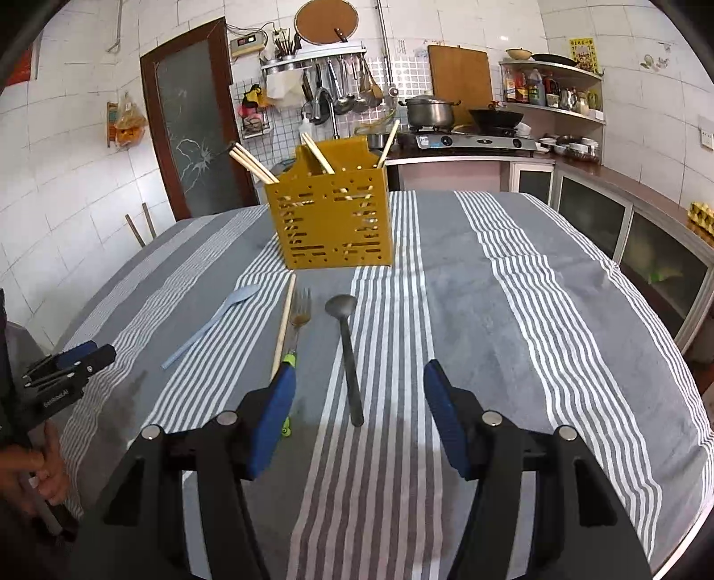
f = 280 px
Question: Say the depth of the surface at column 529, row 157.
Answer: 42.0 inches.

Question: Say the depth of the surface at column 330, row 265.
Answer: 14.6 inches.

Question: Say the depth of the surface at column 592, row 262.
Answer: 11.0 inches.

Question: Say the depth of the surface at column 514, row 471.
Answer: 1.9 inches.

